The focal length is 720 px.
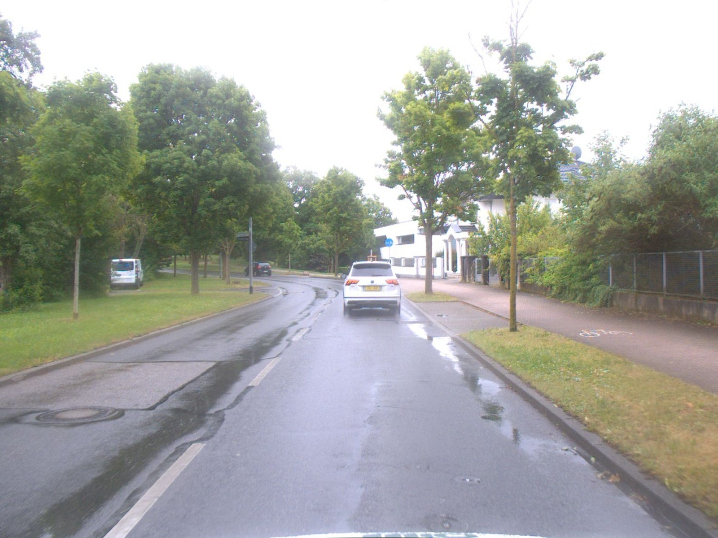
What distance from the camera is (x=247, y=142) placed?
35.2 meters

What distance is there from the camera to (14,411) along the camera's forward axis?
318 inches

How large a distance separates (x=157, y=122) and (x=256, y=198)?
545 cm

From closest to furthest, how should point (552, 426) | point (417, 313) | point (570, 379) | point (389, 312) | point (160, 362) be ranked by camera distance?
point (552, 426) < point (570, 379) < point (160, 362) < point (389, 312) < point (417, 313)

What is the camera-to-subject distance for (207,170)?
105 feet

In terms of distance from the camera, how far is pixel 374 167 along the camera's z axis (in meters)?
33.3

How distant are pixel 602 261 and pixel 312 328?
8.69m

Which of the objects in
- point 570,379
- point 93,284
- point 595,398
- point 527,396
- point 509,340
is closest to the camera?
point 595,398

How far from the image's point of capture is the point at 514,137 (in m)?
14.5

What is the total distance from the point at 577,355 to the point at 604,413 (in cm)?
453

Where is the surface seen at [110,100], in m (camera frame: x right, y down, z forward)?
(-6.98, -4.51, 20.56)

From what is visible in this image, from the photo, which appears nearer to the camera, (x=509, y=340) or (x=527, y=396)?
(x=527, y=396)

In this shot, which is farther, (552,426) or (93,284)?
(93,284)

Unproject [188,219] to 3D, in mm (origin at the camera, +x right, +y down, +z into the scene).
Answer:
(-7636, -2108, 32713)

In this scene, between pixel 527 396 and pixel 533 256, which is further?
pixel 533 256

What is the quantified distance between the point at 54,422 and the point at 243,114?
27206 millimetres

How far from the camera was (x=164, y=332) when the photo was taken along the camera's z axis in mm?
17156

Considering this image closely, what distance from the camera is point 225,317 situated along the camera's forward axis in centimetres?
2410

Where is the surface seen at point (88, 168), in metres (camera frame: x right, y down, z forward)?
(-7.37, -2.61, 19.97)

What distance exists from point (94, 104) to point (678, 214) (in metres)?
15.1

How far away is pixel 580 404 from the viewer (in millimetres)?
7766

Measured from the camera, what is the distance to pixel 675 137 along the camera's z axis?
640 inches

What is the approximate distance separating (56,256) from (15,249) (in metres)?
1.77
